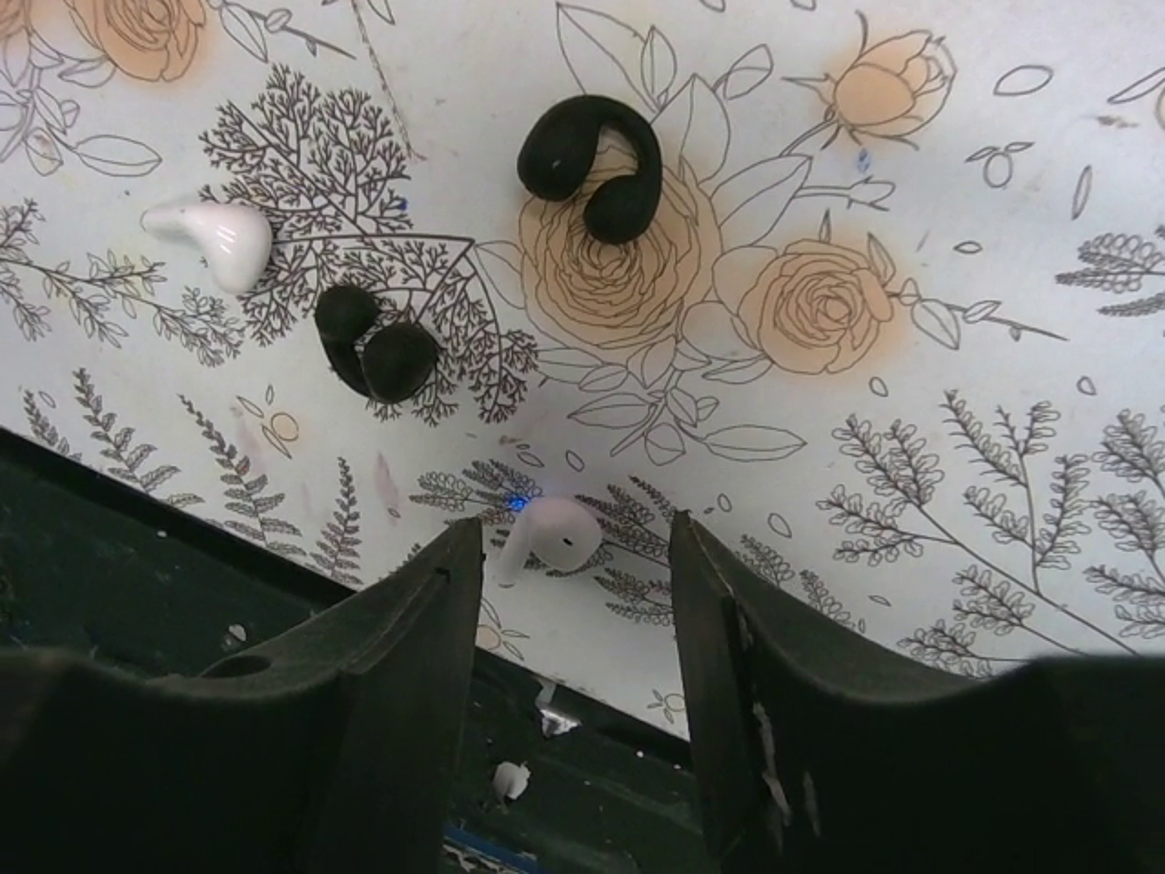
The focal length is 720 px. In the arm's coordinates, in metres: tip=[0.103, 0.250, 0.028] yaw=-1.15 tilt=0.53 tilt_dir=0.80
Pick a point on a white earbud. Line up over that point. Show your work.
White earbud: at (556, 528)
Going straight down, the gripper lands at: (592, 500)
Gap right in the picture: about -0.008 m
Gap up in the picture: about -0.007 m
Picture right, in the arm's axes = (cos(yaw), sin(yaw)) = (cos(-1.15), sin(-1.15)) = (0.408, -0.913)
Picture up, in the arm's axes = (-sin(yaw), cos(yaw)) = (0.913, 0.408)
Move = gap right * picture right + gap up * picture up = -0.008 * (0.408, -0.913) + (-0.007) * (0.913, 0.408) = (-0.010, 0.004) m
Goal = tip + move = (0.103, 0.250) + (-0.010, 0.004) = (0.093, 0.254) m
Length of the move = sqrt((-0.010)^2 + 0.004^2) = 0.011 m
Lined up to begin with (within 0.02 m)? 0.011 < 0.02, so yes
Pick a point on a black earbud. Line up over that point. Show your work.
Black earbud: at (394, 365)
Going straight down, the gripper lands at: (592, 500)
Gap right in the picture: about -0.039 m
Gap up in the picture: about 0.034 m
Picture right, in the arm's axes = (cos(yaw), sin(yaw)) = (cos(-1.15), sin(-1.15)) = (0.408, -0.913)
Picture up, in the arm's axes = (-sin(yaw), cos(yaw)) = (0.913, 0.408)
Move = gap right * picture right + gap up * picture up = -0.039 * (0.408, -0.913) + 0.034 * (0.913, 0.408) = (0.015, 0.049) m
Goal = tip + move = (0.103, 0.250) + (0.015, 0.049) = (0.118, 0.299) m
Length of the move = sqrt(0.015^2 + 0.049^2) = 0.051 m
Lined up to begin with (within 0.02 m)? 0.051 >= 0.02, so no
